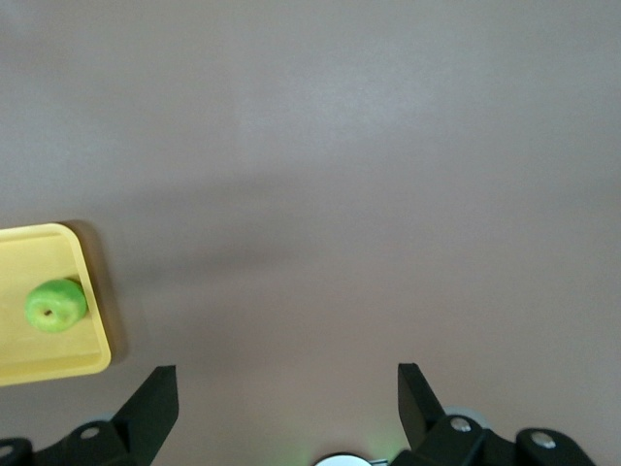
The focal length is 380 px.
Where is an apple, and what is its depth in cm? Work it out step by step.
Position in the image: (55, 305)
Edges: (47, 282), (63, 330)
Size in pixels = sqrt((63 - 47)^2 + (330 - 282)^2) = 51 px
Real size: about 7.7 cm
Depth = focal length * real size / size in pixels = 380 * 7.7 / 51 = 57.4 cm
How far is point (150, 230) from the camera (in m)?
0.604
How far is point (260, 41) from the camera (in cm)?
54.3
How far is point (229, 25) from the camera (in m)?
0.536
